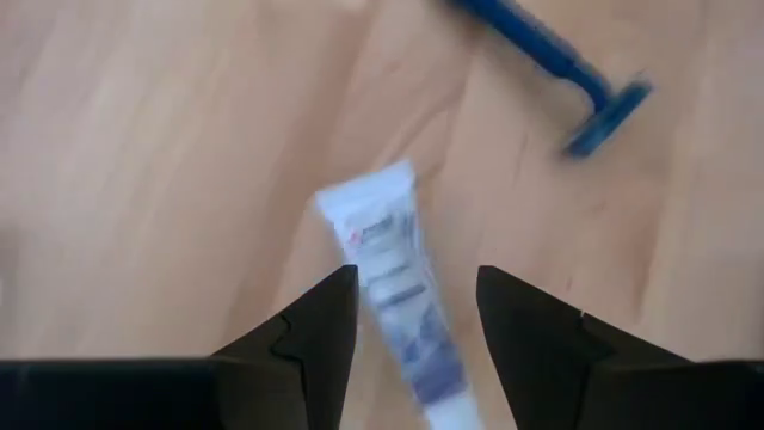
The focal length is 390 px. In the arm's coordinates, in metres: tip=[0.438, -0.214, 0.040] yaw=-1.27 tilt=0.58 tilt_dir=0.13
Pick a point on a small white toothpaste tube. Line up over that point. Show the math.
Small white toothpaste tube: pixel (400, 303)
Spot straight below the gripper: (405, 289)
Gap right in the image ≈ -0.001 m
Gap up in the image ≈ -0.005 m
Image right, in the arm's axes = (cos(yaw), sin(yaw)) = (cos(-1.27), sin(-1.27)) = (0.296, -0.955)
Image up, in the arm's axes = (-sin(yaw), cos(yaw)) = (0.955, 0.296)
Move = gap right · image right + gap up · image up = -0.001 · (0.296, -0.955) + (-0.005) · (0.955, 0.296) = (-0.005, -0.001) m
New position = tip + move = (0.438, -0.214) + (-0.005, -0.001) = (0.433, -0.215) m
Distance to move = √((-0.005)² + (-0.001)²) = 0.005 m
Already lined up (within 0.02 m)? 0.005 < 0.02, so yes
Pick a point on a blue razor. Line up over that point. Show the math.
Blue razor: pixel (552, 66)
Spot straight below the gripper: (405, 289)
Gap right in the image ≈ 0.054 m
Gap up in the image ≈ 0.083 m
Image right, in the arm's axes = (cos(yaw), sin(yaw)) = (cos(-1.27), sin(-1.27)) = (0.296, -0.955)
Image up, in the arm's axes = (-sin(yaw), cos(yaw)) = (0.955, 0.296)
Move = gap right · image right + gap up · image up = 0.054 · (0.296, -0.955) + 0.083 · (0.955, 0.296) = (0.095, -0.027) m
New position = tip + move = (0.438, -0.214) + (0.095, -0.027) = (0.533, -0.241) m
Distance to move = √(0.095² + (-0.027)²) = 0.099 m
Already lined up (within 0.02 m)? 0.099 ≥ 0.02, so no
